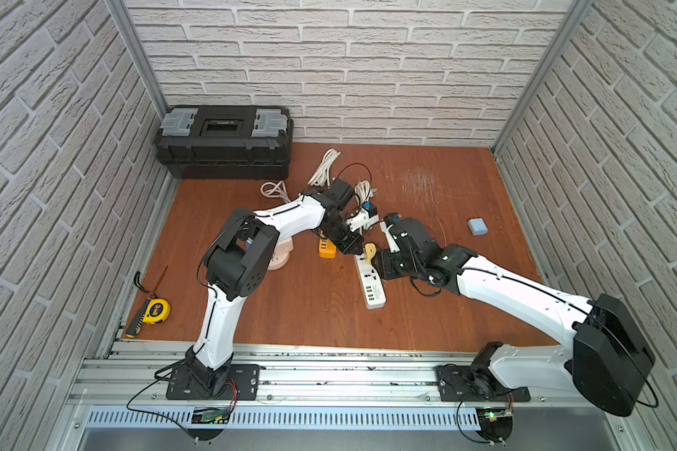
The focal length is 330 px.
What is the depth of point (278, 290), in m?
0.901
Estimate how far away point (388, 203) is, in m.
1.082
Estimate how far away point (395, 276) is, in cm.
75.6
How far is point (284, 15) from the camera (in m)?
0.901
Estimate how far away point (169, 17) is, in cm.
90.4
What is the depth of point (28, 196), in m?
0.620
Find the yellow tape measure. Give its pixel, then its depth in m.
(153, 311), 0.836 m
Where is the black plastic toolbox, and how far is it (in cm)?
(191, 142), 100.5 cm
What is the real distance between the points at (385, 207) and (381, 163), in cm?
18.8
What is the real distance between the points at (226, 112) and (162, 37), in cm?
27.3
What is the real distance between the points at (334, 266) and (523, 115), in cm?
80.0
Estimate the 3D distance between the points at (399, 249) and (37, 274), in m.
0.709
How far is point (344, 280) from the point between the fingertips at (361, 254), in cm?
8.5
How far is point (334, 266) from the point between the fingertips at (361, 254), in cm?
8.6
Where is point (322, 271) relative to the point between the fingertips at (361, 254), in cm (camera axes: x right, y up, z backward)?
-10.9, -4.8, -0.5
